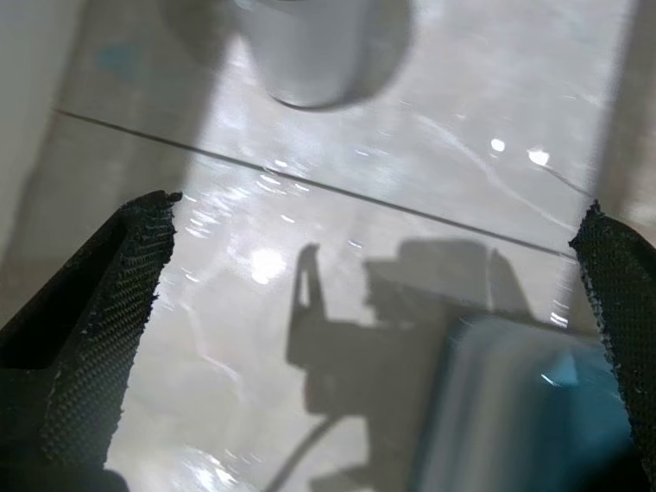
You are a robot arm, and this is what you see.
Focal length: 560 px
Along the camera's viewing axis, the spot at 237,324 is 31.1 centimetres out.
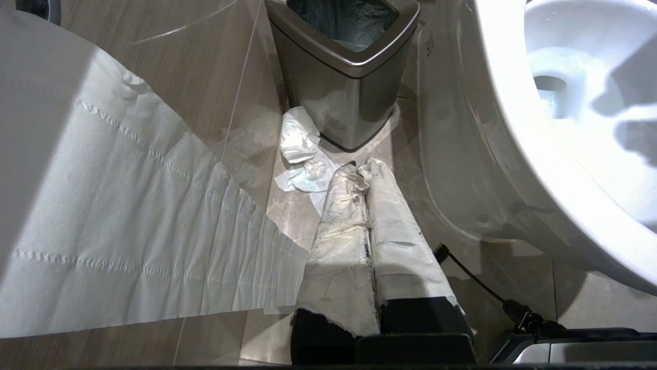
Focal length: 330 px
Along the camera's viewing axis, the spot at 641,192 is 44.4 centimetres out.
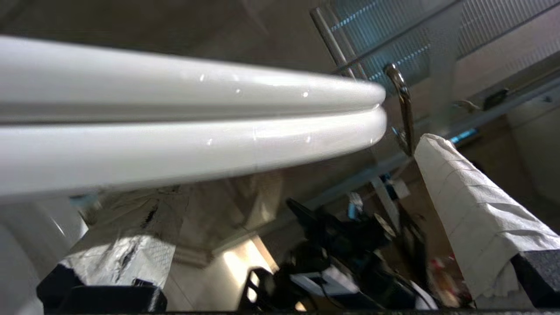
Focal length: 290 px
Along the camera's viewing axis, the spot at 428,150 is 11.9 centimetres out.
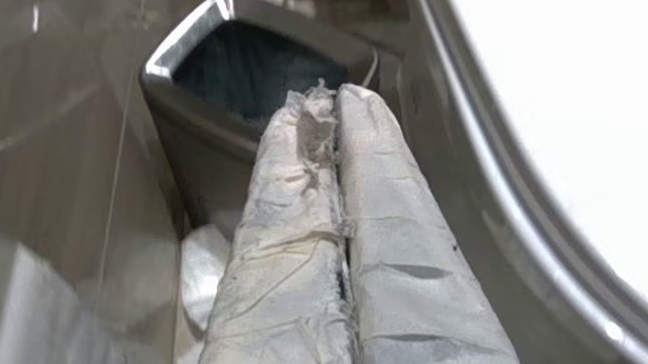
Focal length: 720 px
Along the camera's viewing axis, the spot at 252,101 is 89.8 centimetres out.
